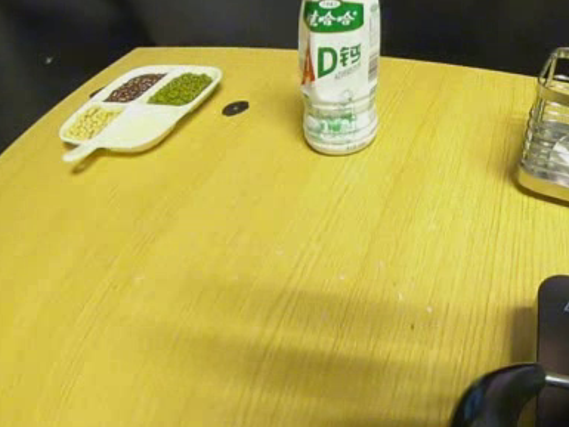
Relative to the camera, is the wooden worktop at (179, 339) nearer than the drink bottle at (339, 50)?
Yep.
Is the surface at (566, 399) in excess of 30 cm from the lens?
Nope.
